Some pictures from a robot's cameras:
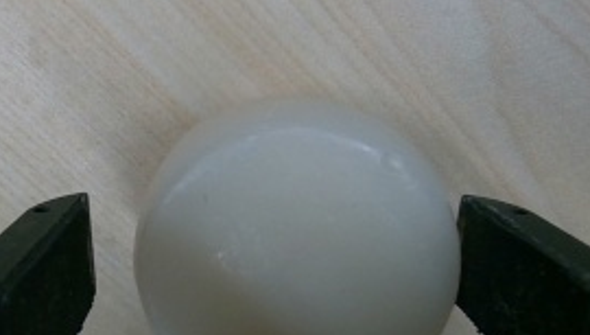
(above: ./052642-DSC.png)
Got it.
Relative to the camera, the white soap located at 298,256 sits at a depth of 79 millimetres.
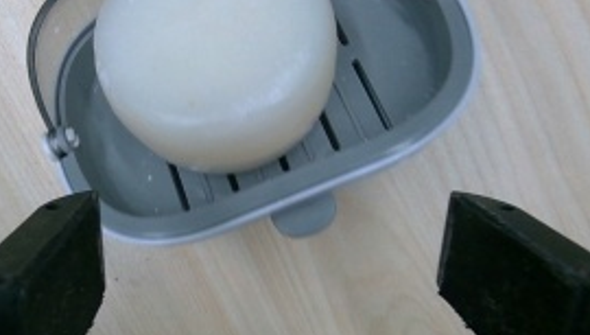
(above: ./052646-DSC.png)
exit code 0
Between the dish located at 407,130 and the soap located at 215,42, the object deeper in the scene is the dish.
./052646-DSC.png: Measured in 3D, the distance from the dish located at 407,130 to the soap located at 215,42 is 66 millimetres.
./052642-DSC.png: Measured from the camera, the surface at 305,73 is 123 millimetres away.
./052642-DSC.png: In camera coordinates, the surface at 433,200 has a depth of 84 millimetres.
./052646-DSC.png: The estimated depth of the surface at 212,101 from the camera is 133 millimetres.
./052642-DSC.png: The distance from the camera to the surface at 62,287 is 76 millimetres.
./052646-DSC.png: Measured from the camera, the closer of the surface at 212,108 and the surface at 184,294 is the surface at 212,108.
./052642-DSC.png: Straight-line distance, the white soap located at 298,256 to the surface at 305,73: 59 millimetres.
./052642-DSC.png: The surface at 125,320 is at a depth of 137 millimetres.
